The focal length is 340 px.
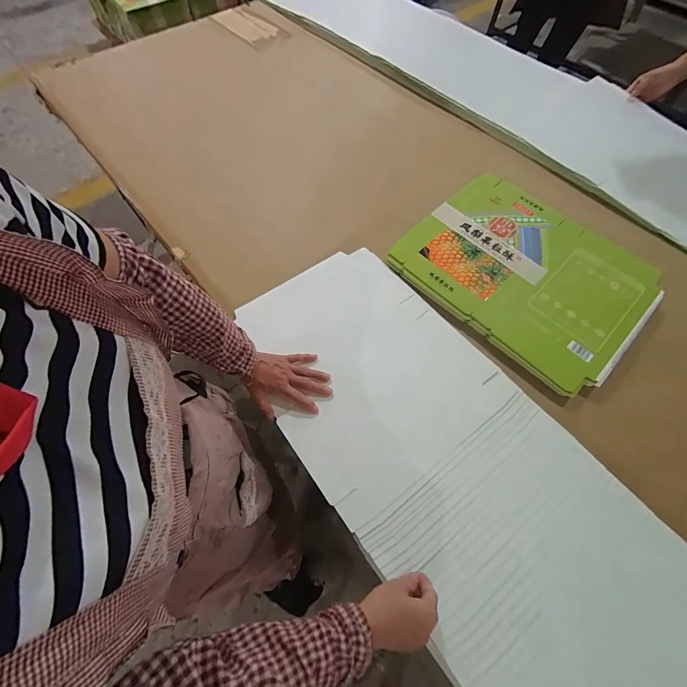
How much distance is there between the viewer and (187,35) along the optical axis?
1.25m

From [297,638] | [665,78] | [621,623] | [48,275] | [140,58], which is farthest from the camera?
[140,58]

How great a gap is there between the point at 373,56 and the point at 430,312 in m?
1.04

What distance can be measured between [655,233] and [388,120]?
2.893 ft

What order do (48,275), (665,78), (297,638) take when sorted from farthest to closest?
(665,78)
(297,638)
(48,275)

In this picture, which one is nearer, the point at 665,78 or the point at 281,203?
the point at 665,78

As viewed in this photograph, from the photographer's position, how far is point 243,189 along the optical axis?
151.7 centimetres

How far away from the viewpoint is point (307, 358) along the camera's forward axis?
65.0cm

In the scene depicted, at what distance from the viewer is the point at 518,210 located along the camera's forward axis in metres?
0.82

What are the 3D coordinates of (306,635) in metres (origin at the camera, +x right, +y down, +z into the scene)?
(-0.039, 0.306, 0.352)

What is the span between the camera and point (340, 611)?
382 mm

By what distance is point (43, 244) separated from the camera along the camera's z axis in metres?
0.19

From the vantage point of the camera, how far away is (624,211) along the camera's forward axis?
0.86 meters

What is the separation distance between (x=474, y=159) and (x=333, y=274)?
714 millimetres

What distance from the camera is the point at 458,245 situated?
2.500 feet

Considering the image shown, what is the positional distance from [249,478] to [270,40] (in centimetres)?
156.4

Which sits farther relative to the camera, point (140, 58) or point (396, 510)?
point (140, 58)

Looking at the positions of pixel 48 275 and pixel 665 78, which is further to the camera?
pixel 665 78

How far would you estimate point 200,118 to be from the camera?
133.6cm

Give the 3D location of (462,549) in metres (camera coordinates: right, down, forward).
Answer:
(0.188, 0.324, 0.529)

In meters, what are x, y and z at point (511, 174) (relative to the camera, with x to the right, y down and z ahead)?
(0.506, -0.511, 1.012)

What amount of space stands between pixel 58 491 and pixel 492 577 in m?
0.57

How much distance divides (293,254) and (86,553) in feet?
5.18
